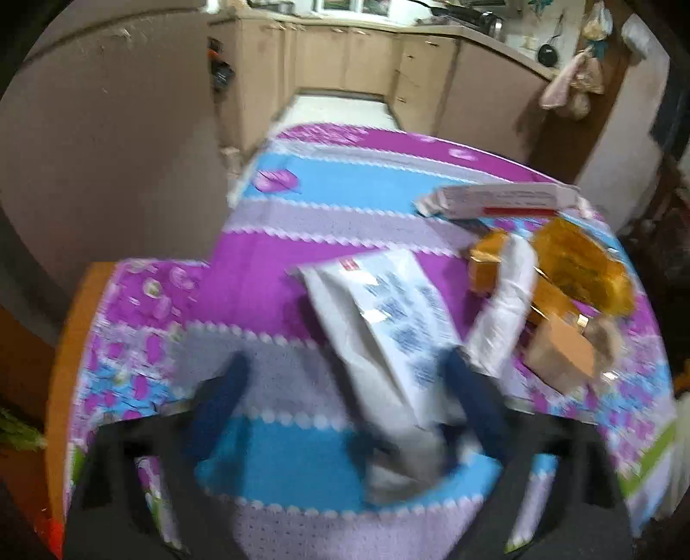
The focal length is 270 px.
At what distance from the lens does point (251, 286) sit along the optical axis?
6.17 inches

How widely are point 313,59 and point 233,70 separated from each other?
1558 mm

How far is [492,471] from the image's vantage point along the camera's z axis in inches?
4.12

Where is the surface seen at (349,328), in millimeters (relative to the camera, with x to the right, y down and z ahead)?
(1, 20, 117)

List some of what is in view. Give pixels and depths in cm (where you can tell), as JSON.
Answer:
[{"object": "yellow crinkled wrapper", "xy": [582, 267]}, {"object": "rolled white wrapper", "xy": [505, 310], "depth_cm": 12.3}, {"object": "long white carton", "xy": [500, 200], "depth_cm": 16.5}]

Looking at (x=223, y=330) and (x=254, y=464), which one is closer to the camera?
(x=254, y=464)

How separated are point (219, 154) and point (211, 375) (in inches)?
28.90

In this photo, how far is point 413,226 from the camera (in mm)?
206

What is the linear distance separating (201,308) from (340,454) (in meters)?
0.115

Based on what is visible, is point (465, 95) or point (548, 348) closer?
point (548, 348)

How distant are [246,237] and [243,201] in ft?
0.144

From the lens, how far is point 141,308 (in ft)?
0.648

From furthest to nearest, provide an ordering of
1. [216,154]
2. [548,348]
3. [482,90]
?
1. [482,90]
2. [216,154]
3. [548,348]

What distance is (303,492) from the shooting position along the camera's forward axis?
0.096m

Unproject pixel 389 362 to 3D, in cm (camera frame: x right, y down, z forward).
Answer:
(1.7, 3.1, 10.2)

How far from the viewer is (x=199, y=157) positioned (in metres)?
0.537

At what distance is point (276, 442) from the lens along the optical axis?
0.110 meters

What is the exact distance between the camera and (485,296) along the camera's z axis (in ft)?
0.567
